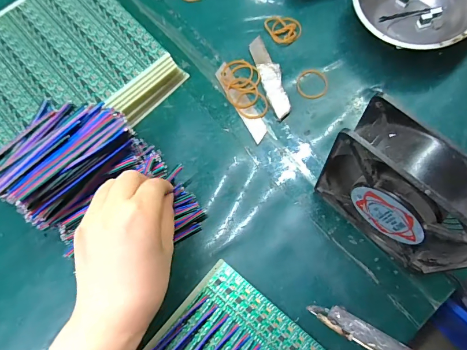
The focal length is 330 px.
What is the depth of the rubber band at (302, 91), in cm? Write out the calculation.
Endpoints: (295, 84), (328, 84)
Real span ≈ 3.4 cm
Apparent span = 328 - 295 = 33 px
Depth = focal length * real span / apparent span = 330 * 3.4 / 33 = 34.0 cm
